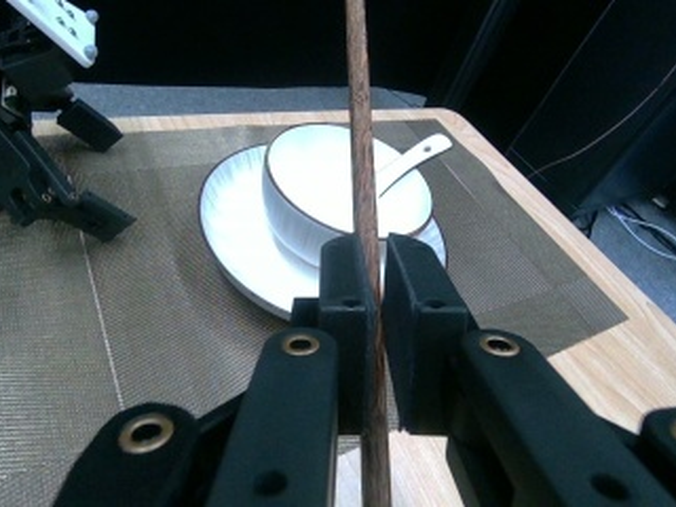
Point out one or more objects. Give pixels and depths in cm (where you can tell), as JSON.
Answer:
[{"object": "bowl", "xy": [324, 178], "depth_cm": 32.6}, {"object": "chopstick", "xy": [360, 127]}]

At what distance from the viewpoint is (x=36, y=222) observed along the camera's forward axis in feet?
0.955

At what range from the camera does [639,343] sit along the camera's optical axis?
0.387 m

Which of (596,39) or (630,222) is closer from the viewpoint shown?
(596,39)

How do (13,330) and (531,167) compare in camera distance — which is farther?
(531,167)

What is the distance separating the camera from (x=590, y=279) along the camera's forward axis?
1.393 ft

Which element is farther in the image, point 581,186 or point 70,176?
point 581,186

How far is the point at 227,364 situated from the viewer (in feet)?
0.873

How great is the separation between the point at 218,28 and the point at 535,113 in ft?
3.042

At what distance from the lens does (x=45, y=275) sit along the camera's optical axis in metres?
0.269

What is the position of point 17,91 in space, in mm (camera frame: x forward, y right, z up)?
(239, -171, 86)

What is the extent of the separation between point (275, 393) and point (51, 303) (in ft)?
0.828

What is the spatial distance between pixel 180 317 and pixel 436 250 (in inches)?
7.25

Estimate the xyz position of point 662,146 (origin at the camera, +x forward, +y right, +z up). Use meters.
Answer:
(1.455, 1.016, 0.335)

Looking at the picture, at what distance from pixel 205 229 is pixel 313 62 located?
1.299 meters

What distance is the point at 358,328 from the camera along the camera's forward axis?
0.253ft

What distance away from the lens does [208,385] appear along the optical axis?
25.4cm

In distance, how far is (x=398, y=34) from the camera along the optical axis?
1481mm
